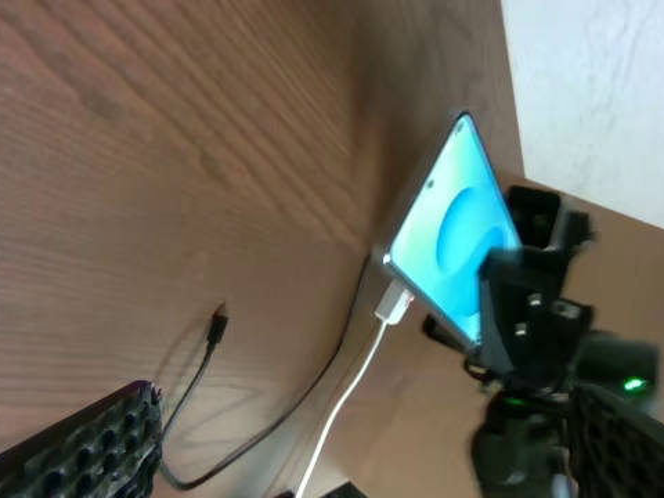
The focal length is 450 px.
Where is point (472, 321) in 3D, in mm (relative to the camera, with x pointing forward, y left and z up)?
(279, -89, -46)

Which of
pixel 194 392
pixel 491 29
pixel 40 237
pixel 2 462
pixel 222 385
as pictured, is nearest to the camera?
pixel 2 462

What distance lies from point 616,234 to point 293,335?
30.52 inches

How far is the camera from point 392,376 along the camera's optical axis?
0.898 meters

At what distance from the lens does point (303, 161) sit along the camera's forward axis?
0.377 meters

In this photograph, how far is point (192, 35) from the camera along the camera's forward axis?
0.253 meters

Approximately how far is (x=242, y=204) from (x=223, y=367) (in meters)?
0.167

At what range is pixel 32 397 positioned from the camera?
28.1cm

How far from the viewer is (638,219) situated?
0.899 metres

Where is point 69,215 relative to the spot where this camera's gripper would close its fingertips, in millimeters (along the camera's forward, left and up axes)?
(152, 144, 52)

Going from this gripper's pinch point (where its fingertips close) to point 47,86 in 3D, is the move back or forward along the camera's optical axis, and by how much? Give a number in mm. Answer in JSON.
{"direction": "forward", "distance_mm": 117}

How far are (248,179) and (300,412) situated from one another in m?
0.394

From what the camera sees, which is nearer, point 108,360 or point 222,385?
point 108,360

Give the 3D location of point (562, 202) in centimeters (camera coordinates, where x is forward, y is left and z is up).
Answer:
(29.7, -15.8, 3.2)

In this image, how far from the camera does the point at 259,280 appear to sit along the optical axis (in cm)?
40.5

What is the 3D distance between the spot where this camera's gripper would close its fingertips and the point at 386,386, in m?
0.846

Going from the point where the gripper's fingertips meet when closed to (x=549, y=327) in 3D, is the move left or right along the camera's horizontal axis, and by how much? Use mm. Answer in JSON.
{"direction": "right", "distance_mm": 129}

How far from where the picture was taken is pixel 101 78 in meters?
0.227

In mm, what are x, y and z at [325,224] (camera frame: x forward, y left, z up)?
(448, 5, 24)

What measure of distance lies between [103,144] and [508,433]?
0.322 meters

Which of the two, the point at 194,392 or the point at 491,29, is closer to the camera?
the point at 194,392

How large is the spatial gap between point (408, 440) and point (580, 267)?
54.3cm

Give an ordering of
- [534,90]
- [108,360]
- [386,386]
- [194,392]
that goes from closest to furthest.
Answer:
[108,360], [194,392], [534,90], [386,386]

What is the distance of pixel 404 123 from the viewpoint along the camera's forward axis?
1.568ft

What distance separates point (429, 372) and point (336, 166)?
0.744 metres

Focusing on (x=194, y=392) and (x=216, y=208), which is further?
(x=194, y=392)

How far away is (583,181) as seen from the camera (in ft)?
2.897
